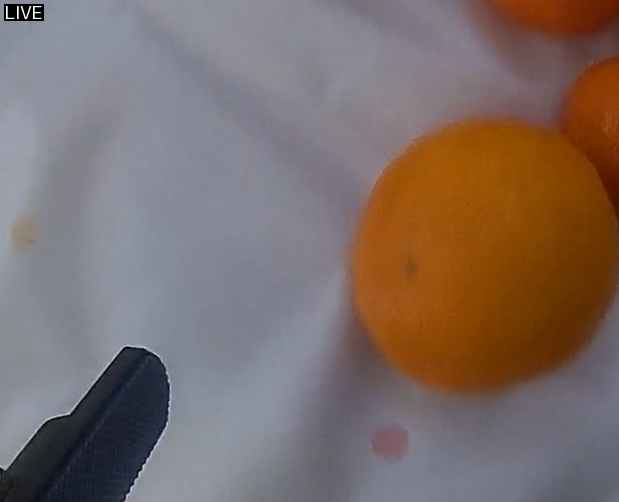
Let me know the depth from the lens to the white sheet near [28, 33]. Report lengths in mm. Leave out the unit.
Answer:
170
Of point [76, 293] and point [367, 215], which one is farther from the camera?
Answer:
point [76, 293]
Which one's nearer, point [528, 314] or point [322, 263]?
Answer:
point [528, 314]
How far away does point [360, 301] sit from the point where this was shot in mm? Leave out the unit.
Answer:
139
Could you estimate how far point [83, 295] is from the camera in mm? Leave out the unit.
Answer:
169
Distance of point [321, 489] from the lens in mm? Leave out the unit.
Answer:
158
